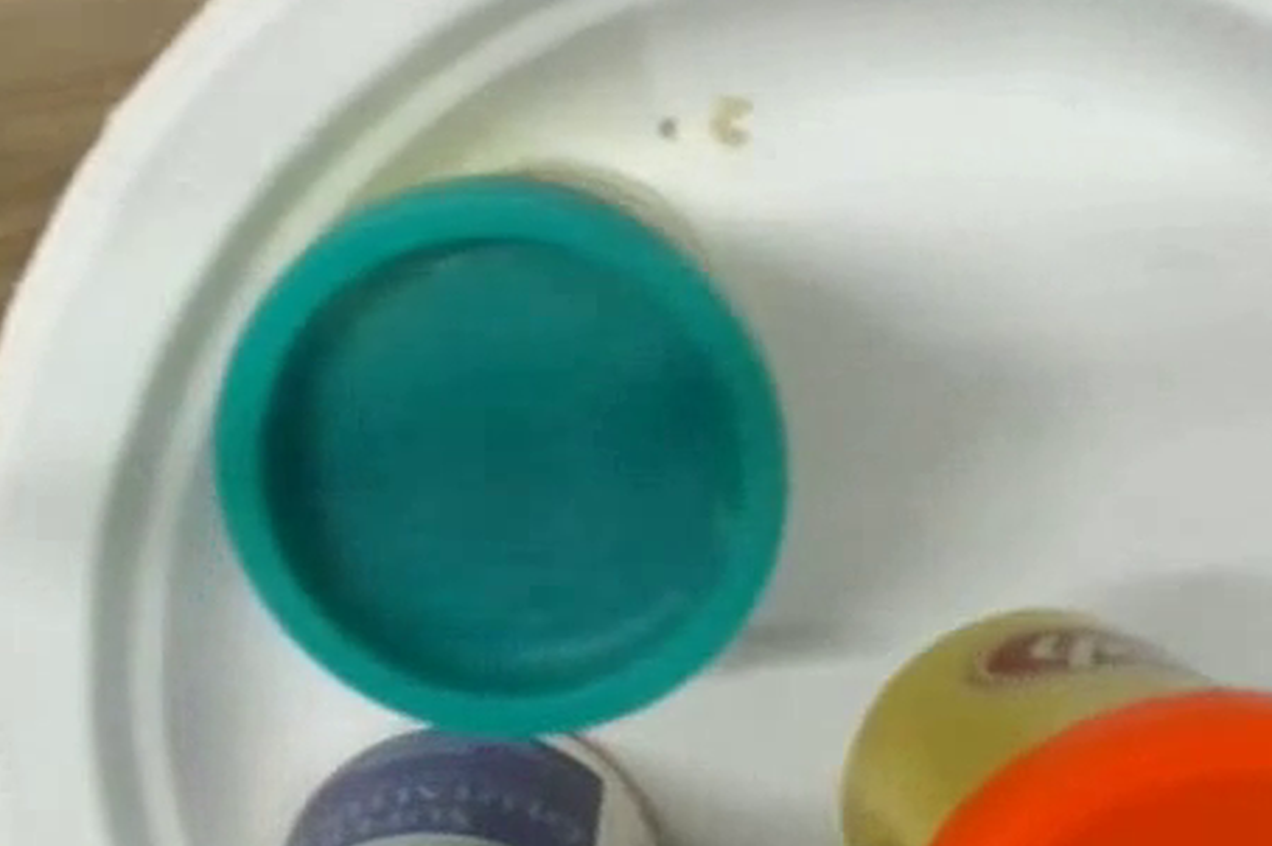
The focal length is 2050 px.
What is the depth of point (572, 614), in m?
0.191
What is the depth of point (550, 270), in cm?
17.8
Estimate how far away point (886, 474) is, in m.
0.239
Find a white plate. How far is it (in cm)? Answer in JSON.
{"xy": [1220, 334], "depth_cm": 23.1}
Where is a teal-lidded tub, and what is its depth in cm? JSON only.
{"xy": [505, 452], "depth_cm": 18.5}
